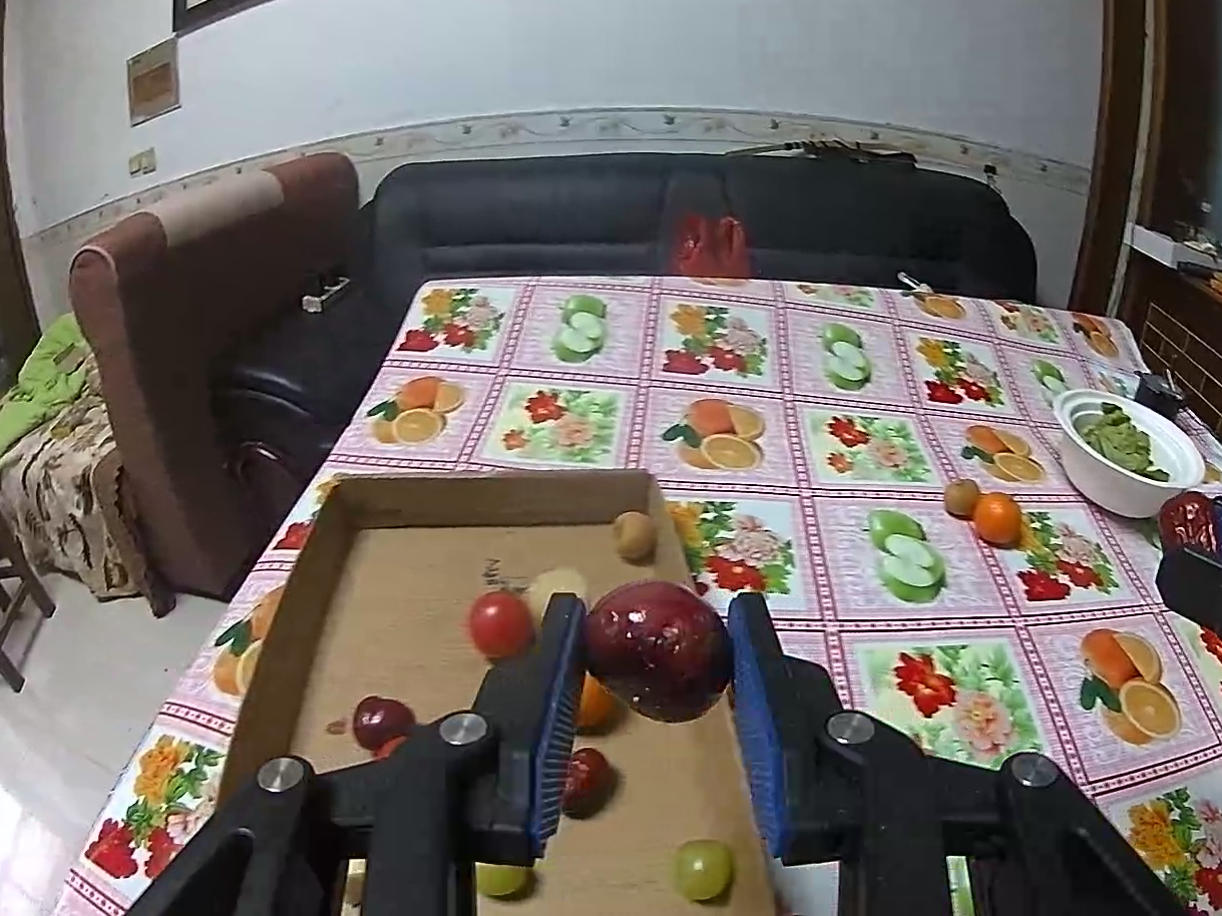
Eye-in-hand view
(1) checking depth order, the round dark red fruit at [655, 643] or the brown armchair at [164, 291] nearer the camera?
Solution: The round dark red fruit.
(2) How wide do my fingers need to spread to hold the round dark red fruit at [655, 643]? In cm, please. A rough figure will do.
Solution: 3 centimetres.
